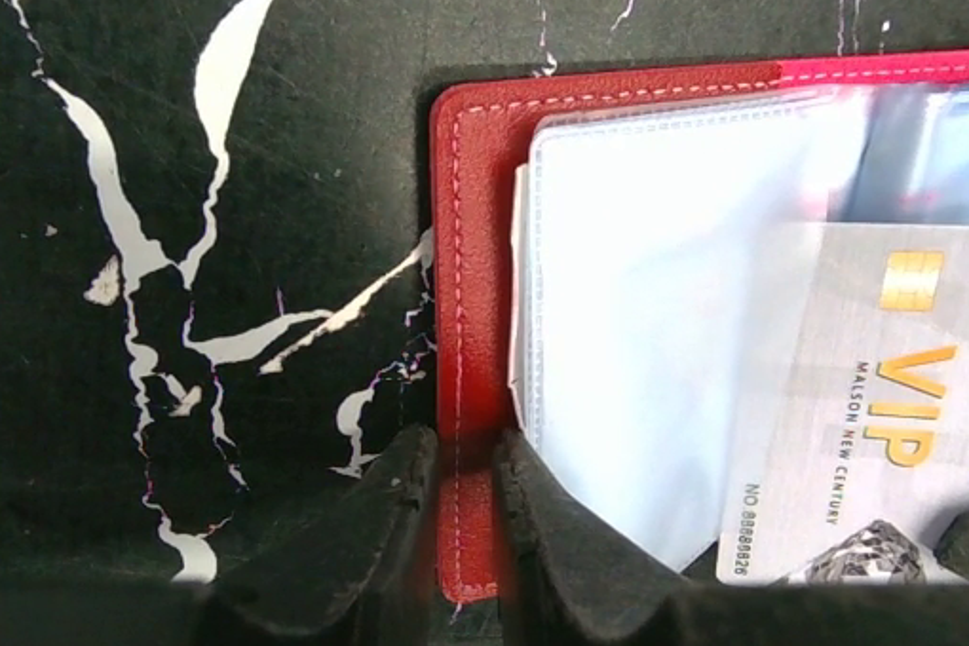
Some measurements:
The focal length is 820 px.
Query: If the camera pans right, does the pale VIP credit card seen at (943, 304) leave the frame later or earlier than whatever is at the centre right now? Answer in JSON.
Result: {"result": "later"}
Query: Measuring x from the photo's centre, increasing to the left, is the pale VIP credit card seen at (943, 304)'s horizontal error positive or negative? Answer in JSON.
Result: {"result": "negative"}
